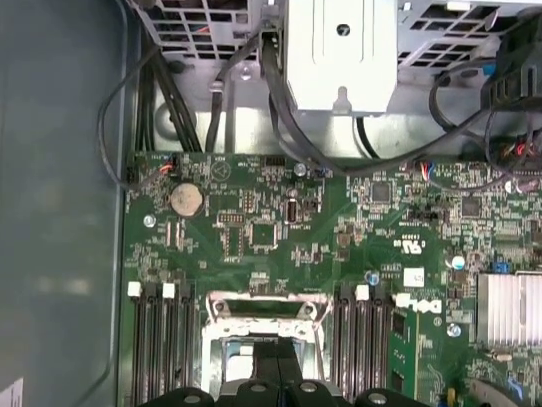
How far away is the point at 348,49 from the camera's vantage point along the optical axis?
173 mm

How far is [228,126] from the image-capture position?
0.266 m

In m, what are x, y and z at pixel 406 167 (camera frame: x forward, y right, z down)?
(0.257, 0.086, -0.023)

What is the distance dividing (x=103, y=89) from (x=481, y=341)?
27.1cm

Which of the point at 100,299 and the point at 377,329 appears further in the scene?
the point at 377,329

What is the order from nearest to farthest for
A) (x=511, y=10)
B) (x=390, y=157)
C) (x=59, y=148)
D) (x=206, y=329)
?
(x=59, y=148), (x=511, y=10), (x=206, y=329), (x=390, y=157)

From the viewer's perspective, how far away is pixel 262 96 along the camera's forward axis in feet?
0.876

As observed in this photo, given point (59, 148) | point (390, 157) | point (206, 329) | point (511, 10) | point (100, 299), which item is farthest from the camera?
point (390, 157)

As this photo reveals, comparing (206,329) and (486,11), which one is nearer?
(486,11)

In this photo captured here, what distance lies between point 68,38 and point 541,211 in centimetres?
28.9

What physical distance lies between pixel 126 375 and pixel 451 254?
0.218 metres

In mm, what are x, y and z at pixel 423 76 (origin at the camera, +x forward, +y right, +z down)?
(276, 105, -88)

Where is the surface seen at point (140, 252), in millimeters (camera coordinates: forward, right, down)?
(247, -82, 31)

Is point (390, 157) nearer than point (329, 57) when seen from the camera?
No

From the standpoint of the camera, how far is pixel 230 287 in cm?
25.0

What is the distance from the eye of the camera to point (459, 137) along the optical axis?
271 mm

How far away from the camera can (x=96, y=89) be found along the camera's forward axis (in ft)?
0.662

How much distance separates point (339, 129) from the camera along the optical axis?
0.269 meters

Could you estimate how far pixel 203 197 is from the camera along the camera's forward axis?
24.7cm

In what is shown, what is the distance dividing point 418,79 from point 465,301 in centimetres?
15.0

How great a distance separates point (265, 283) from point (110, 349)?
0.336 ft

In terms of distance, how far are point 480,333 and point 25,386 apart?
249 mm

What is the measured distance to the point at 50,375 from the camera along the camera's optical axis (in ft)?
0.544
